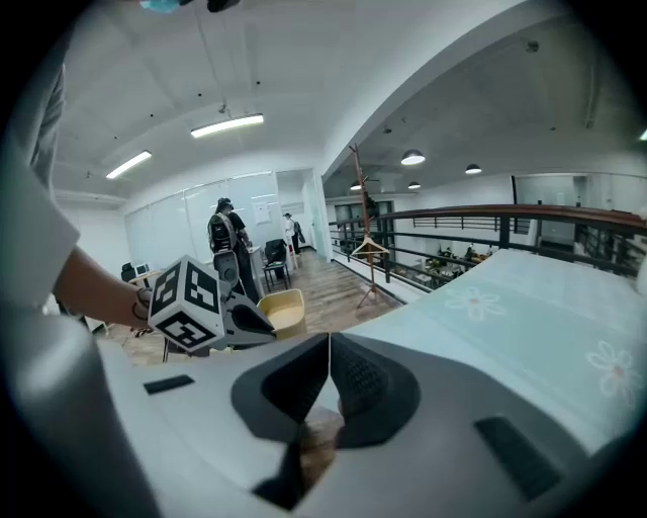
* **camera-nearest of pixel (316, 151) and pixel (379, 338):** Pixel (379, 338)
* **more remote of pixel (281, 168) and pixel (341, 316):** Pixel (281, 168)
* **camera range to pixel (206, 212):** 2.63 m
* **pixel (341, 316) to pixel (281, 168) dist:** 3.19 m
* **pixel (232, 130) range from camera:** 2.16 m
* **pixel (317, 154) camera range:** 3.17 m
